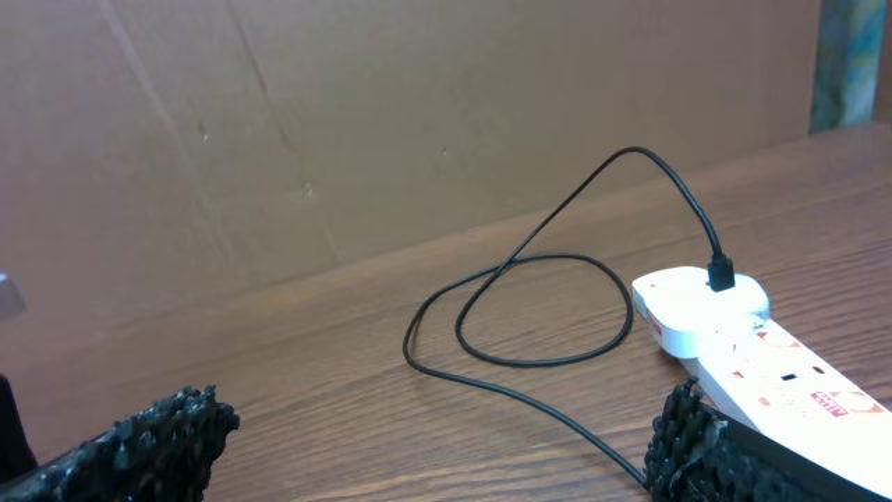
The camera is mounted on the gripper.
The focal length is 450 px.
(1) Please estimate how far the white adapter at (x=772, y=385) lies ahead of the gripper tips along its pointing axis.
Solution: About 12.9 cm.
(2) Checking: how far is the connector at (x=719, y=267) from my camera right now?
Solution: About 29.2 cm.
(3) What side-to-side motion aligns the claw with the connector at (x=719, y=267)?
Solution: Right by 17.9 cm.
